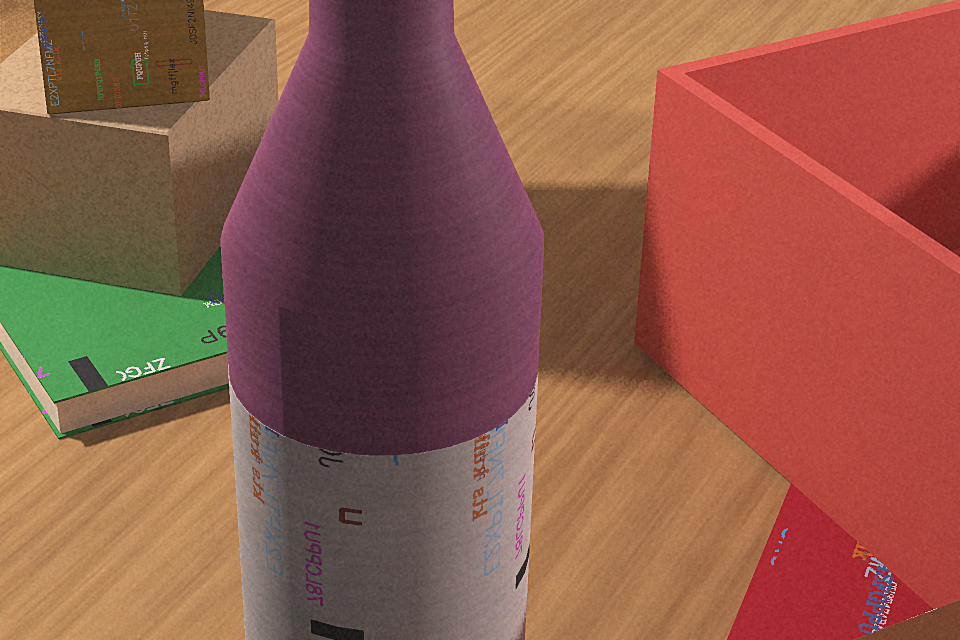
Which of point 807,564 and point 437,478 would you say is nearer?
point 437,478

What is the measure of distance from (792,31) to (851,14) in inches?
1.76

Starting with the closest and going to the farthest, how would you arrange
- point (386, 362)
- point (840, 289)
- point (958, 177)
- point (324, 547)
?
point (386, 362) → point (324, 547) → point (840, 289) → point (958, 177)

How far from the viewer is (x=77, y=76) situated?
26.59 inches

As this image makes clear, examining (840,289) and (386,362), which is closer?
(386,362)

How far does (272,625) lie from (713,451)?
0.830ft

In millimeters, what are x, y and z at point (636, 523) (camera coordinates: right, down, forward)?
(55, 71, 627)

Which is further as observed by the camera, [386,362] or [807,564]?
[807,564]

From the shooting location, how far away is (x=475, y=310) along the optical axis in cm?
39.6

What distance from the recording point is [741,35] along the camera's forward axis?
980 mm

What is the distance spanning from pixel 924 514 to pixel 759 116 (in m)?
0.176

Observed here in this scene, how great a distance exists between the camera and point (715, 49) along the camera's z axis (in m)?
0.963

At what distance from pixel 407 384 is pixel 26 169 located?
34.6 cm

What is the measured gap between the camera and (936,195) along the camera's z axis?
756 millimetres

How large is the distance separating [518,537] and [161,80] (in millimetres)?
306

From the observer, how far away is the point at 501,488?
1.418ft

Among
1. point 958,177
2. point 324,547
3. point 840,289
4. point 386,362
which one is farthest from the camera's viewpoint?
point 958,177

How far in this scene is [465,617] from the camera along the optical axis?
0.445 metres

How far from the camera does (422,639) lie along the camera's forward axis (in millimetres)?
442

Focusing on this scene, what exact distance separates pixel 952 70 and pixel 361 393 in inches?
15.99

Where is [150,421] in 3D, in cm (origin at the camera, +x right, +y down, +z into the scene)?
(-12.3, 3.8, 67.0)

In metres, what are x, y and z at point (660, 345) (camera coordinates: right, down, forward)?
(0.071, 0.010, 0.701)

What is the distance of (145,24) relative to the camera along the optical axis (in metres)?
0.671
